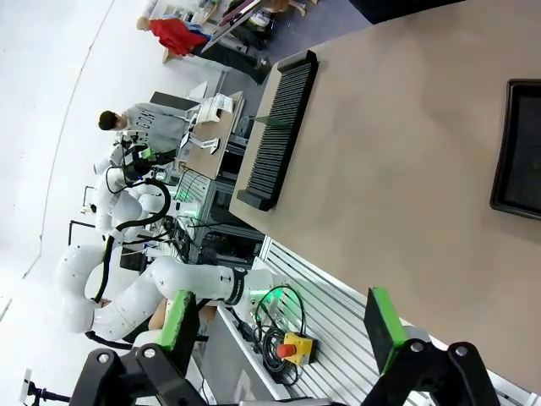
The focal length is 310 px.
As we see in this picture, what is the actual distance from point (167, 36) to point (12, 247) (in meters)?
4.45

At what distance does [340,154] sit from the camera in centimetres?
65.1

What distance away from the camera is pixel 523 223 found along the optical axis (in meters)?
0.29

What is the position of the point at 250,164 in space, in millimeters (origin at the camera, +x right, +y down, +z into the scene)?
(-73, -151, 1026)

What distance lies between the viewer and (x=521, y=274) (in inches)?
11.10

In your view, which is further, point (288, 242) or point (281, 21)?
point (281, 21)

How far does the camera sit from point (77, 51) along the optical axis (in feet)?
12.50

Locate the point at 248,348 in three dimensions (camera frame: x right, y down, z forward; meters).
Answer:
(-0.085, 0.497, 0.999)

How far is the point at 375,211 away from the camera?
0.53 m

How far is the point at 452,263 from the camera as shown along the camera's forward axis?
37.9cm

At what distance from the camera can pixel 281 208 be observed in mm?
819

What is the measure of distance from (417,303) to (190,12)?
18.421ft

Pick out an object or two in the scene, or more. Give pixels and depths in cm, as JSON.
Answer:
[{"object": "tray", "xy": [517, 148], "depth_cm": 30.5}, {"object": "rack", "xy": [279, 127], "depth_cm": 89.0}]

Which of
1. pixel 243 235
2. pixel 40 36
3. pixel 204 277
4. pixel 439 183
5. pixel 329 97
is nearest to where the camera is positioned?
pixel 439 183

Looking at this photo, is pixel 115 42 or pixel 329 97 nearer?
pixel 329 97

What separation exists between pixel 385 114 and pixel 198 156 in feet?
6.42

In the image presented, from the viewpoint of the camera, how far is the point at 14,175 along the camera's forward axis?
3.77 metres

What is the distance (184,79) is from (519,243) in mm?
5444
